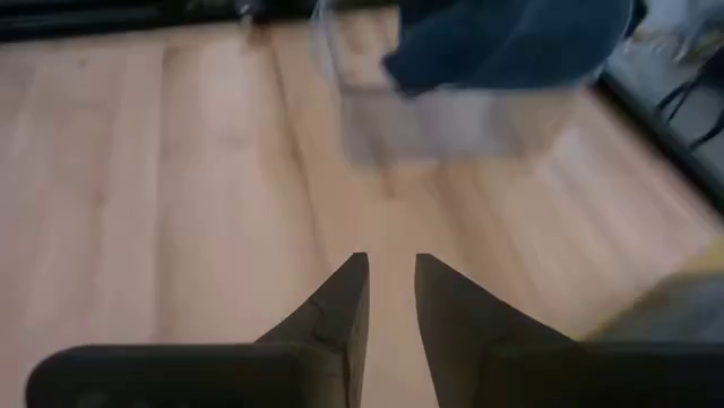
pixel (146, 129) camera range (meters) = 0.38
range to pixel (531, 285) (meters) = 0.31
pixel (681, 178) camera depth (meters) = 0.39
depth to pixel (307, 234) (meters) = 0.32
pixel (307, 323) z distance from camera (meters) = 0.06
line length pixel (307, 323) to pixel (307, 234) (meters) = 0.26
